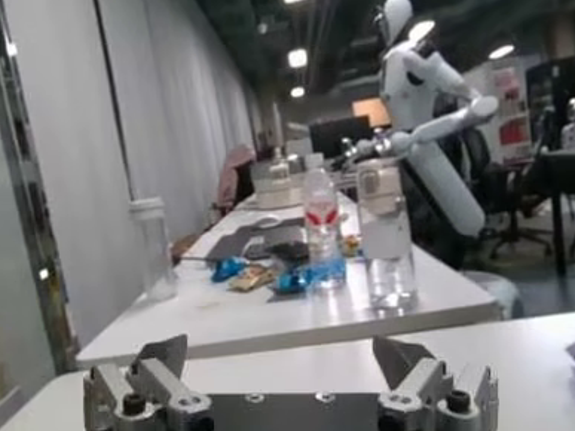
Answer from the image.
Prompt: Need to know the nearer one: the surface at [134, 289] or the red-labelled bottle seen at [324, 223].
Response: red-labelled bottle seen at [324, 223]

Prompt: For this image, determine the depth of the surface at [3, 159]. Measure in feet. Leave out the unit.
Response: 2.5

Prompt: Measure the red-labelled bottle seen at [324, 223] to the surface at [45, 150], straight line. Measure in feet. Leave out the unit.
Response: 5.7

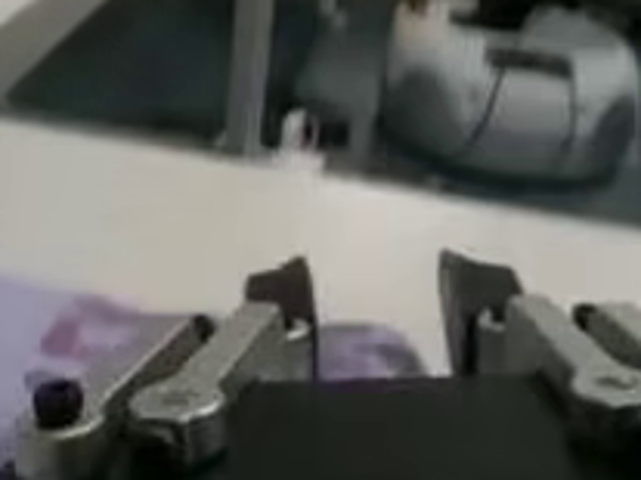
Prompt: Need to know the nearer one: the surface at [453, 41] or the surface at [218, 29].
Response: surface at [453, 41]

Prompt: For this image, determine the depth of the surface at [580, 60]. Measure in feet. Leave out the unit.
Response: 6.9

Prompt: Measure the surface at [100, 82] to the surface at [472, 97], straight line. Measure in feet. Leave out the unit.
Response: 2.9

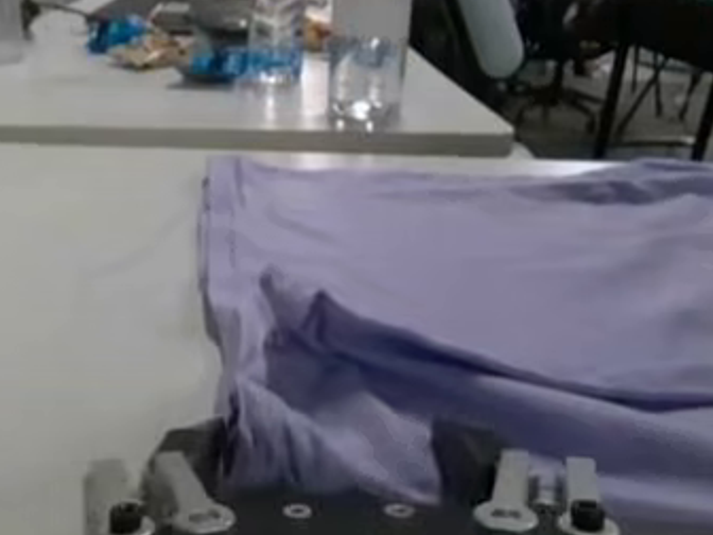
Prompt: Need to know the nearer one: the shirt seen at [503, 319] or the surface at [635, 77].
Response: shirt seen at [503, 319]

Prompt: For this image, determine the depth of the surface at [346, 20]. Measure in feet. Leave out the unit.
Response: 2.0

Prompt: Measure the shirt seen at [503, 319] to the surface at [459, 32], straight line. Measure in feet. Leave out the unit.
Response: 6.7

